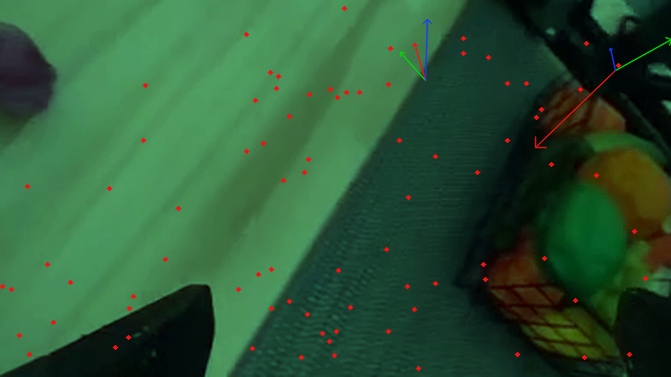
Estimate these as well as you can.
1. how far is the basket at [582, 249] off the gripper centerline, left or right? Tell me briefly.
13.4 cm right, approximately.
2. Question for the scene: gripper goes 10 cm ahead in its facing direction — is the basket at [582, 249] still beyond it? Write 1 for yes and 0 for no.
1
